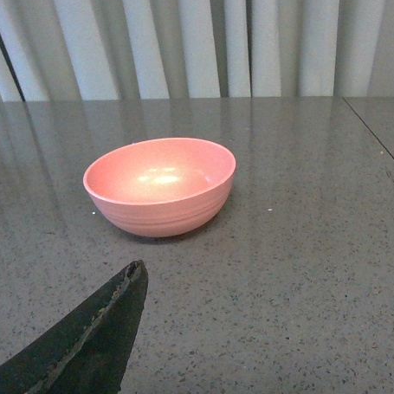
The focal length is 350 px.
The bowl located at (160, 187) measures 11.7 cm across.
